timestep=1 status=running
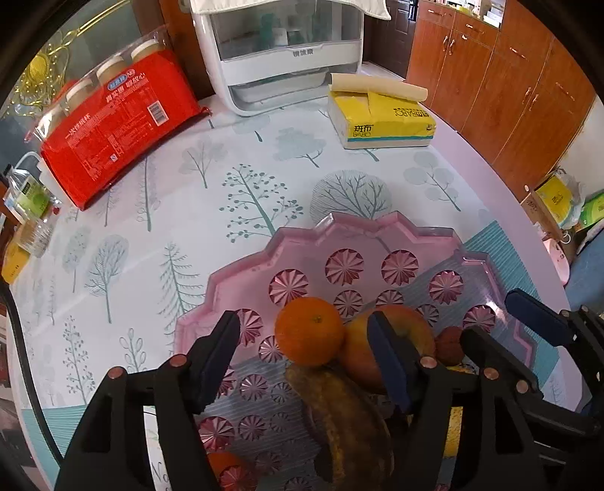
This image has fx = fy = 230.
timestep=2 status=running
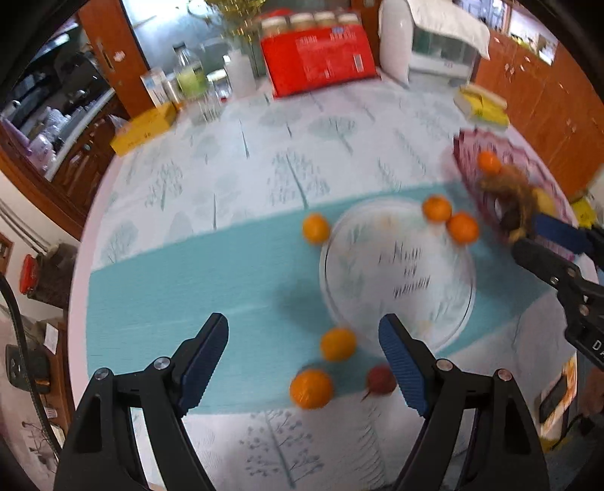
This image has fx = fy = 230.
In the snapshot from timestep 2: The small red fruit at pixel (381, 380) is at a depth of 18.4 centimeters.
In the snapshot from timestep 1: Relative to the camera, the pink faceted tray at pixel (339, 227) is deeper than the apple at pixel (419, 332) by 2.8 centimeters.
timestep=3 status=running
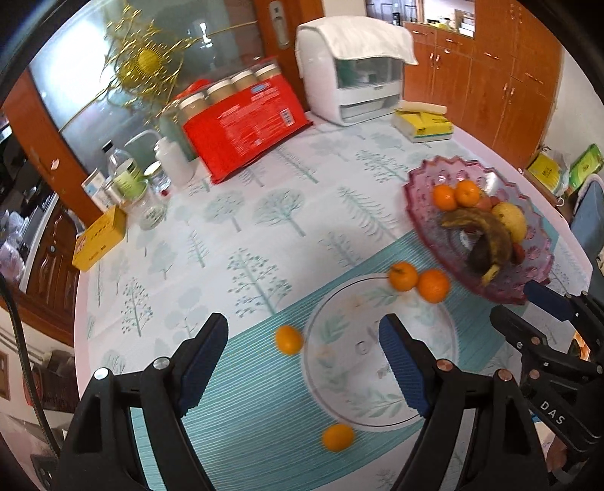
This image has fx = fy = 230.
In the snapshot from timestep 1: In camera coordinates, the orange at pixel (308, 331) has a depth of 13.3 centimeters.
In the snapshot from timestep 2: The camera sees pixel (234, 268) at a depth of 27.5 centimeters.
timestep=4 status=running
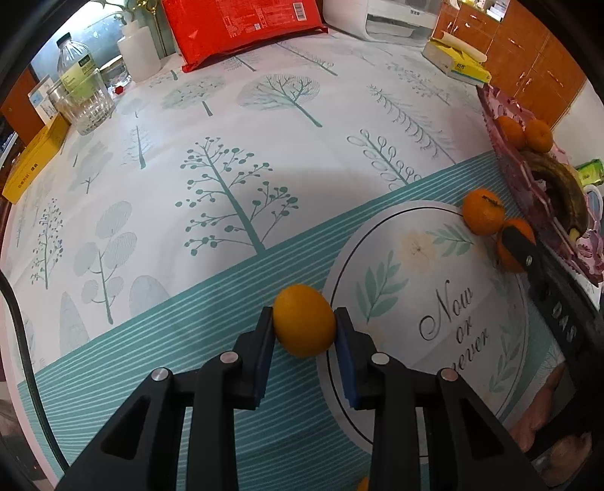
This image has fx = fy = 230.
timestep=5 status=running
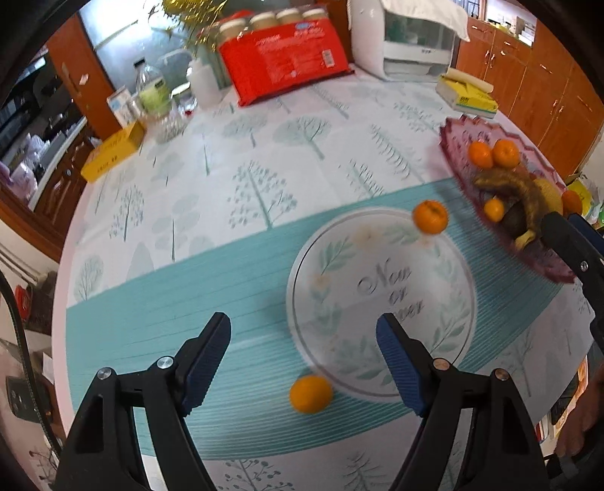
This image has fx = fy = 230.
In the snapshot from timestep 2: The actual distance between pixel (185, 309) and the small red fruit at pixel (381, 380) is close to 23.5 centimeters.
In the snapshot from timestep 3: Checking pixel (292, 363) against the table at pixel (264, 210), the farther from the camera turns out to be the table at pixel (264, 210).
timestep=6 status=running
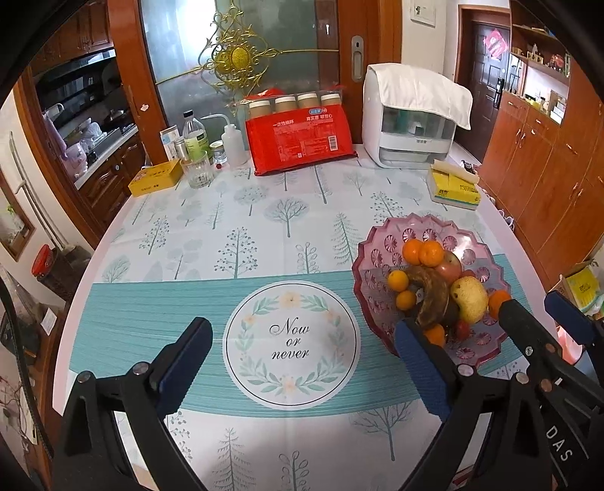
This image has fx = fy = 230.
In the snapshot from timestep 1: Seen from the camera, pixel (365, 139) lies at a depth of 26.5 centimeters.
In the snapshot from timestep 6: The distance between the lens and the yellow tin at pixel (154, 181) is 60.2 centimeters.
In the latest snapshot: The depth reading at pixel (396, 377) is 27.5 centimeters.
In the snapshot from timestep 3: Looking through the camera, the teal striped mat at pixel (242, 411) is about 23.5 centimeters away.
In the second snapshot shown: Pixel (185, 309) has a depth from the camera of 25.8 centimeters.
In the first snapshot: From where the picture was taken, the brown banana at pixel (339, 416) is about 10.5 centimeters away.
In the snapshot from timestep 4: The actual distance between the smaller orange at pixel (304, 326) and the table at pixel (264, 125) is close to 18.0 centimeters.
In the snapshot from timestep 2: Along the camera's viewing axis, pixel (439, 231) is 27.2 centimeters out.
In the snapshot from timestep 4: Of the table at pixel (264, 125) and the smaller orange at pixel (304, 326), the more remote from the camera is the table.
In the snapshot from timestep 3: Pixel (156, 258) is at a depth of 39.1 centimeters.
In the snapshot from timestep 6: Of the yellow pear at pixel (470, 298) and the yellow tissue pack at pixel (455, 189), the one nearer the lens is the yellow pear.
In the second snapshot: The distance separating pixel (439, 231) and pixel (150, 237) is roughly 42.7 centimeters.
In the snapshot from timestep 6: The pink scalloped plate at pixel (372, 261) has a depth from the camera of 34.5 centimeters.
